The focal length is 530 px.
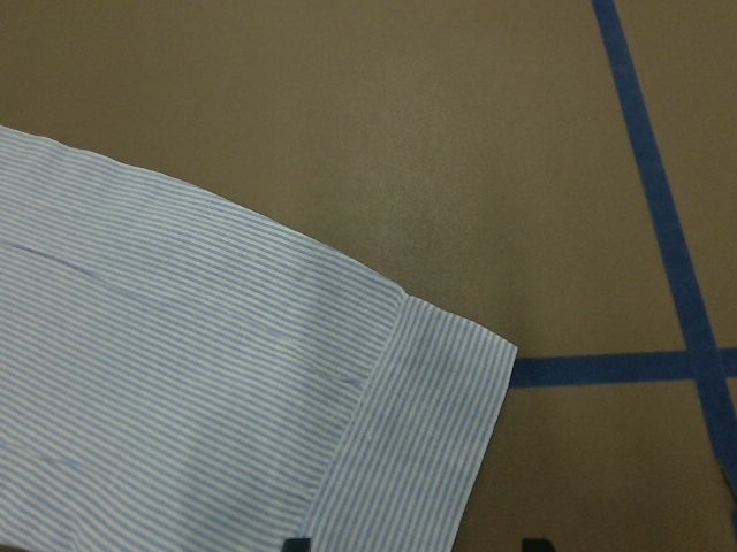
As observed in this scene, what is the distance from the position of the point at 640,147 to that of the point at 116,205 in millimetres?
219

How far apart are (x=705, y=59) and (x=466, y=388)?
18.1 centimetres

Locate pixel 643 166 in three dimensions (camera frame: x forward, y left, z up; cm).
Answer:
(21.1, -10.8, 4.3)

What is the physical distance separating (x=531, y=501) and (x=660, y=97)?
173 mm

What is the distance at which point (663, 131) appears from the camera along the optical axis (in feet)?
0.712

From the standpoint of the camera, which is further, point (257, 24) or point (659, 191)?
point (257, 24)

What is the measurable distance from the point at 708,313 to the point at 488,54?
14.3 cm

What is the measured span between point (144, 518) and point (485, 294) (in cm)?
13.8

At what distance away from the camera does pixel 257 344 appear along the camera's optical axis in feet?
0.640

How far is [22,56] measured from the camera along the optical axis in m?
0.272

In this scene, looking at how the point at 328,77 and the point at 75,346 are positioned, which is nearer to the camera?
the point at 75,346

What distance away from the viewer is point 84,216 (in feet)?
0.745

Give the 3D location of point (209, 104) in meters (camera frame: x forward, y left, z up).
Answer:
(0.246, 0.074, 0.079)

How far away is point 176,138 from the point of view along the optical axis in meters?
0.239

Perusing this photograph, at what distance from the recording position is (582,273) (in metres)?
0.195

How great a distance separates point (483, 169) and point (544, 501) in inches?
4.93

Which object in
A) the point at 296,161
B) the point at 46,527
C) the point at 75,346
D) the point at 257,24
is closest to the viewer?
the point at 46,527

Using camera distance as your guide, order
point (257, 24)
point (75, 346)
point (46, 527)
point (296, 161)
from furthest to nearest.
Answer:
point (257, 24)
point (296, 161)
point (75, 346)
point (46, 527)

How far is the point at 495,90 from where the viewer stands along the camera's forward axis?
234 millimetres

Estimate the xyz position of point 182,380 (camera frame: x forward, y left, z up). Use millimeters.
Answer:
(192, 68, -38)

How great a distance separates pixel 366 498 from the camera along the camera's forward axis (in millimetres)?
170

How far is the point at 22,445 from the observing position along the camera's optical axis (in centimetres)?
18.8
